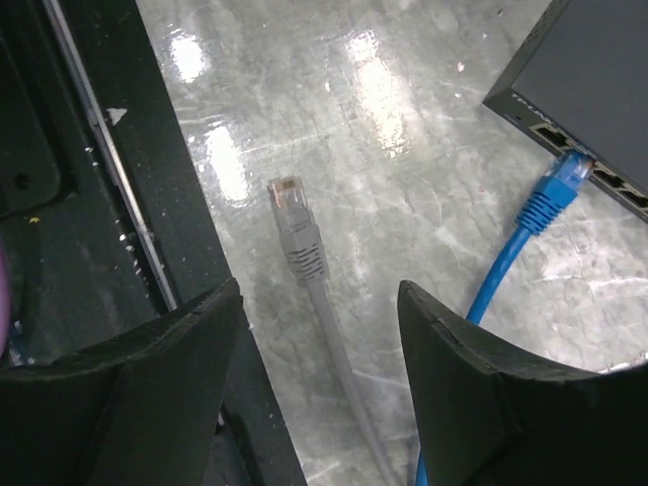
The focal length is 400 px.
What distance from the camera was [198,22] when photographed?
0.518ft

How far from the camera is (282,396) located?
0.18 m

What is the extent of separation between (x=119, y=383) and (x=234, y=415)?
5.11 inches

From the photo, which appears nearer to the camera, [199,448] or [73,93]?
[199,448]

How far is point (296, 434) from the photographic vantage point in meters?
0.18

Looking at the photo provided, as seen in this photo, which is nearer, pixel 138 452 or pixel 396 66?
pixel 138 452

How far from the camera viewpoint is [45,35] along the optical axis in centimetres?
15.5

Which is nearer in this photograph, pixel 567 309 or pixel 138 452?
pixel 138 452

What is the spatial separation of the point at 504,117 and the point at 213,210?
5.03 inches

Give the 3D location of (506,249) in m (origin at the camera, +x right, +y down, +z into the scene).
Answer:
(0.072, 0.004, 0.162)

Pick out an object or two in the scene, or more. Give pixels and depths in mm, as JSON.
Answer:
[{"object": "blue plug", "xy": [557, 187], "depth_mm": 154}, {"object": "black rail", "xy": [122, 182], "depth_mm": 169}, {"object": "grey plug", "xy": [294, 218], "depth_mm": 169}]

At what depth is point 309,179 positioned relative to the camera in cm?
16.8

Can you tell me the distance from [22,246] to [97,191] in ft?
0.13

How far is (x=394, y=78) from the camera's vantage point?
0.16m

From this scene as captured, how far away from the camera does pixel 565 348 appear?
7.14 inches

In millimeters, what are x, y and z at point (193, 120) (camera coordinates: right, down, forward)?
(-57, -49, 163)

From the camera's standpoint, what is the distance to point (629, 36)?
138 mm
